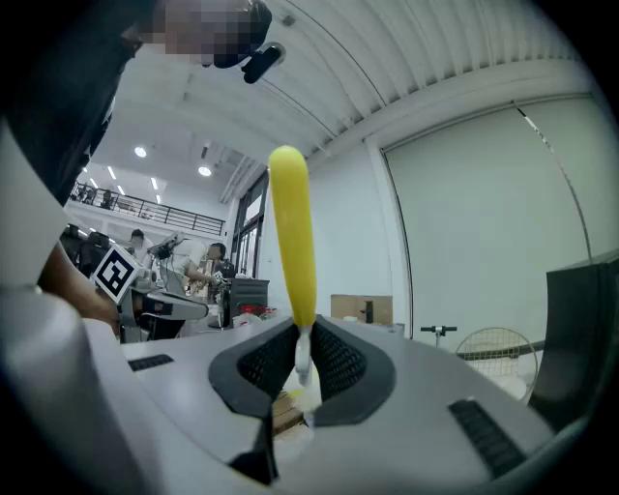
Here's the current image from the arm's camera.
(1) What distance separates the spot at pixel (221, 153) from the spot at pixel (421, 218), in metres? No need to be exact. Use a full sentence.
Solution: The spot at pixel (421, 218) lies at a distance from the spot at pixel (221, 153) of about 5.5 m.
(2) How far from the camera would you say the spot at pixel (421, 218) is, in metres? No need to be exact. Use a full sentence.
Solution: In this image, the depth of the spot at pixel (421, 218) is roughly 1.1 m.
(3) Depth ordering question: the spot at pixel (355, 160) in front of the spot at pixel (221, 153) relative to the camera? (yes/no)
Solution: yes
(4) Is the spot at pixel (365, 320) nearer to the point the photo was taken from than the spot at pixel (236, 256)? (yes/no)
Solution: yes
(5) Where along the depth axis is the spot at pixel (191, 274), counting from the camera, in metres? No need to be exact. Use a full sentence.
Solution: The estimated depth of the spot at pixel (191, 274) from the camera is 1.3 m.
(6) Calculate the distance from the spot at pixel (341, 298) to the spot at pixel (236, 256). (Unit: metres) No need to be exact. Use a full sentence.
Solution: The spot at pixel (341, 298) and the spot at pixel (236, 256) sit about 4.2 m from each other.
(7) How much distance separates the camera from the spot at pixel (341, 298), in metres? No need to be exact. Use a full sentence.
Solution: Relative to the camera, the spot at pixel (341, 298) sits at a depth of 1.3 m.
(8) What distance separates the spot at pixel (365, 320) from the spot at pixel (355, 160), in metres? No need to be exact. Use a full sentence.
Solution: The vector from the spot at pixel (365, 320) to the spot at pixel (355, 160) has a length of 1.7 m.
